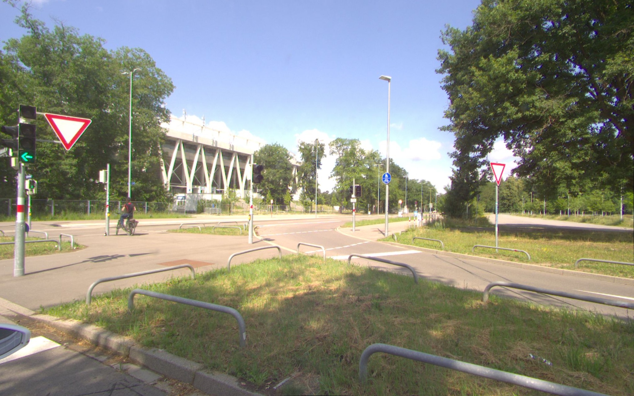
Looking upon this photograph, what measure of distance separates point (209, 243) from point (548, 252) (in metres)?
11.8

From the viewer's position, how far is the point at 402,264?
894cm

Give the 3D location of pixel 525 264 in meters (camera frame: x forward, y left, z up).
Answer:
(9.06, -5.83, -1.63)

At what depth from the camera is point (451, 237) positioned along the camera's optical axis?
17.4m

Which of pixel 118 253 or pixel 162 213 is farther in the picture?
pixel 162 213

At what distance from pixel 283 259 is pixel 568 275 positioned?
723 cm

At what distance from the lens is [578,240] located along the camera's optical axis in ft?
51.7

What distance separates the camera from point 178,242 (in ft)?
42.6

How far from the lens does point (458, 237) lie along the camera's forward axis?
56.9 ft

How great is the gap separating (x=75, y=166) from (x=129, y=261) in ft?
120

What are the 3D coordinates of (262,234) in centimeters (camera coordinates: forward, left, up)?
(1874, 317, -167)

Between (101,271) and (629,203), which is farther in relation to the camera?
(629,203)

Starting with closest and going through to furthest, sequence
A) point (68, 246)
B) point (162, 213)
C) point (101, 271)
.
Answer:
point (101, 271)
point (68, 246)
point (162, 213)

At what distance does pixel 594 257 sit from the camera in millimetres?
9824

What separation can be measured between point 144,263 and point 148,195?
42377 millimetres

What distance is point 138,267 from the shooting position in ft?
25.8

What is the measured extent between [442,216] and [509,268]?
23.5 meters

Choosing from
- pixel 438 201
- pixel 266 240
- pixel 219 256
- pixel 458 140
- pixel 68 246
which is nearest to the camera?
pixel 219 256

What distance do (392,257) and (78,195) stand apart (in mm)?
42314

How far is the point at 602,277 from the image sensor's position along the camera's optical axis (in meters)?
7.62

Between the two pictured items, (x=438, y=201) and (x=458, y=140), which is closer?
(x=458, y=140)

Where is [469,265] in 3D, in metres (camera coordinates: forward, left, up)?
(9.22, -4.33, -1.68)

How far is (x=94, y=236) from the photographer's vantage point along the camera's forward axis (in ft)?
48.8
